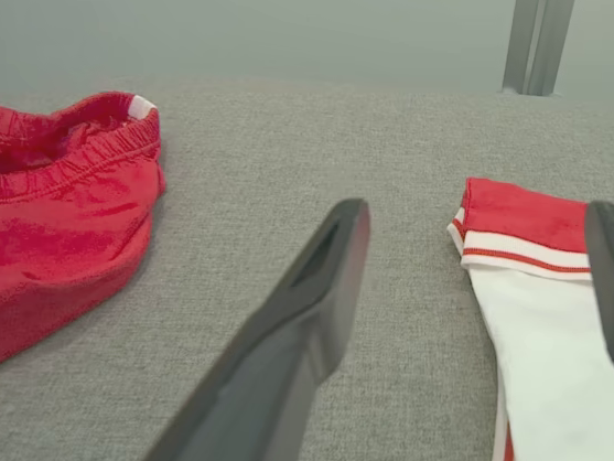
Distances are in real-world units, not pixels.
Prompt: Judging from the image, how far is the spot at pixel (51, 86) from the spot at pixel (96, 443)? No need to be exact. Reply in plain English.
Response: Around 347 millimetres, point to point.

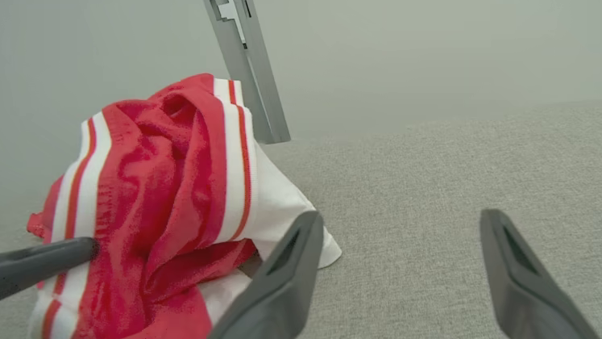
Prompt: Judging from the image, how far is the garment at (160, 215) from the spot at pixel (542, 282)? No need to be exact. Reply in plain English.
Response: Around 185 millimetres, point to point.

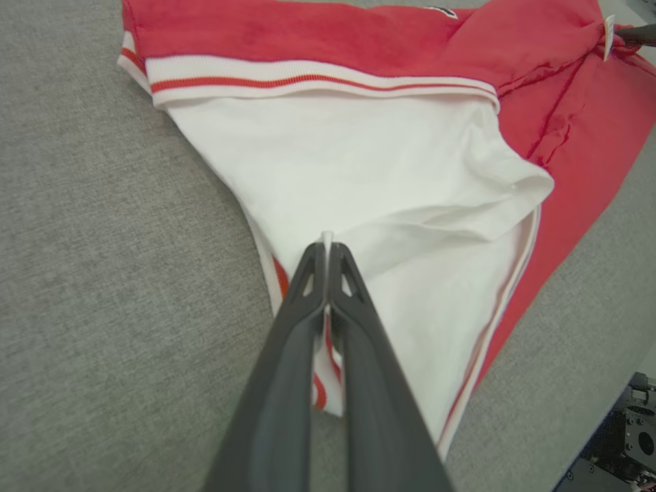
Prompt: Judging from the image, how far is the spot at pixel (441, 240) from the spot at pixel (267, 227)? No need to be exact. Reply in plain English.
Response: Around 73 millimetres, point to point.

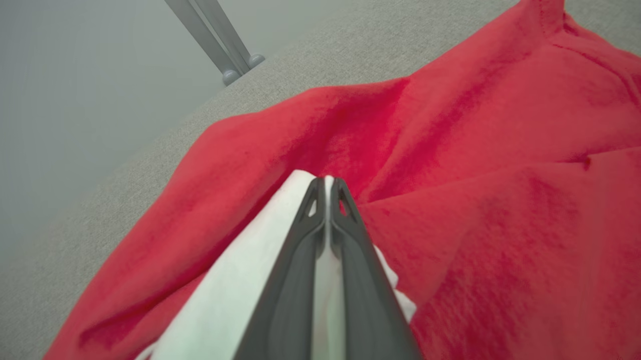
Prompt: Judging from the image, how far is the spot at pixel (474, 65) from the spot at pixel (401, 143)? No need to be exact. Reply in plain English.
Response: Around 73 millimetres, point to point.

